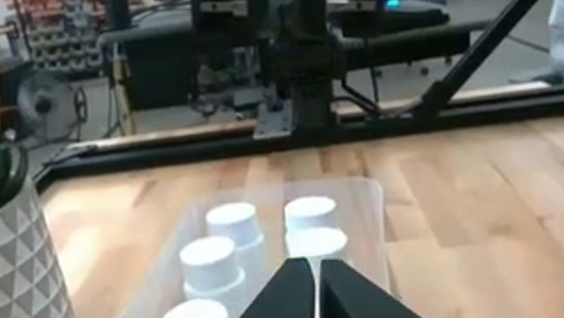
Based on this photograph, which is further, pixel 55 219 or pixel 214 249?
pixel 55 219

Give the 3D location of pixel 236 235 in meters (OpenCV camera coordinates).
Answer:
(-0.033, 0.055, 0.403)

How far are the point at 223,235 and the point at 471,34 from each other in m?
0.827

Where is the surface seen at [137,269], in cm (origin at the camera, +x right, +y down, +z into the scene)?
(-13.3, 10.1, 51.6)

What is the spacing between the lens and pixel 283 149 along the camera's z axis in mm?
751

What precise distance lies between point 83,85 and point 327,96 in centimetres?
390.4

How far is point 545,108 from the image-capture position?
0.742 m

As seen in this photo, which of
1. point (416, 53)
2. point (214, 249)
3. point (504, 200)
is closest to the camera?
point (214, 249)

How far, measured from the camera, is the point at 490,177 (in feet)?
1.964

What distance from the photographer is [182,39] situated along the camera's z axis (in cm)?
106.8

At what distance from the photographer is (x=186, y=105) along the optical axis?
1.137m

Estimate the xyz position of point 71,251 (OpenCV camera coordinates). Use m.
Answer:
(-0.213, 0.094, 0.568)

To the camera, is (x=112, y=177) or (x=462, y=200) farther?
(x=112, y=177)

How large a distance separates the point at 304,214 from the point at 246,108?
18.68 inches

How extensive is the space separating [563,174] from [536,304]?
0.748 ft

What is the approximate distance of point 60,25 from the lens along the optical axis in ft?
13.694

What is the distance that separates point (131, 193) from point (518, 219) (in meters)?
0.429

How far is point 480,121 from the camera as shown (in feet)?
2.441

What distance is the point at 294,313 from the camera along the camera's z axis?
8.1 centimetres

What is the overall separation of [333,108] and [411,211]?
0.786 ft

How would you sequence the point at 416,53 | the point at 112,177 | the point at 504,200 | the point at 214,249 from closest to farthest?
the point at 214,249
the point at 504,200
the point at 112,177
the point at 416,53

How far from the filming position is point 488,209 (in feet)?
1.751

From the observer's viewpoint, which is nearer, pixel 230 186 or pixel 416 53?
pixel 230 186
